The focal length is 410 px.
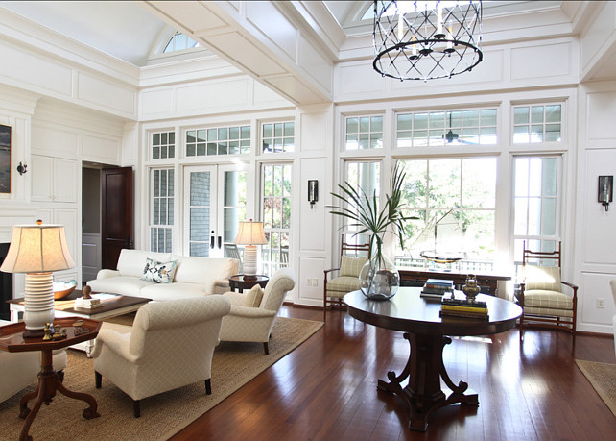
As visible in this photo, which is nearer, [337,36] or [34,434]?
[34,434]

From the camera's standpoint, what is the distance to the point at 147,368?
2.67m

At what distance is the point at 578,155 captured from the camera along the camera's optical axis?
4.92 meters

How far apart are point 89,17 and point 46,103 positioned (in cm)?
141

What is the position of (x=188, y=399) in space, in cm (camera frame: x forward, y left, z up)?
(296, 85, -128)

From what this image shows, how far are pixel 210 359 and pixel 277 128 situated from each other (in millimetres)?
4168

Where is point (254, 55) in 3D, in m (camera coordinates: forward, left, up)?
(4.15, 0.53, 1.66)

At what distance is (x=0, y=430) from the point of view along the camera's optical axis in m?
2.50

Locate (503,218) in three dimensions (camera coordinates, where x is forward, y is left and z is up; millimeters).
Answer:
(5254, -2480, 24)

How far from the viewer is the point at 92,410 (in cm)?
267

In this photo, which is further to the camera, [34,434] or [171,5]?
[171,5]

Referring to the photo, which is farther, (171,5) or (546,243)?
(546,243)

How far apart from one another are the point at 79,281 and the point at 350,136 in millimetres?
4828

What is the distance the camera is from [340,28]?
216 inches

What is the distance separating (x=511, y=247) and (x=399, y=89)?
8.30ft

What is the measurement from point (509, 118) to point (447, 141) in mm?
785

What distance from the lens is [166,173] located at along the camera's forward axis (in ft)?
23.5

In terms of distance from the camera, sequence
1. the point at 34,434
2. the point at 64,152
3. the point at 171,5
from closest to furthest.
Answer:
the point at 34,434 < the point at 171,5 < the point at 64,152

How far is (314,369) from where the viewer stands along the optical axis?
3586mm

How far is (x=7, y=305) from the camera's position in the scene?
5.45 m

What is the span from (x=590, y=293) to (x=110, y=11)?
7566 mm

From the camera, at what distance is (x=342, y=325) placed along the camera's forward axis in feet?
16.5

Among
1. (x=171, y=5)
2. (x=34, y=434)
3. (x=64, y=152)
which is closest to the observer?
(x=34, y=434)
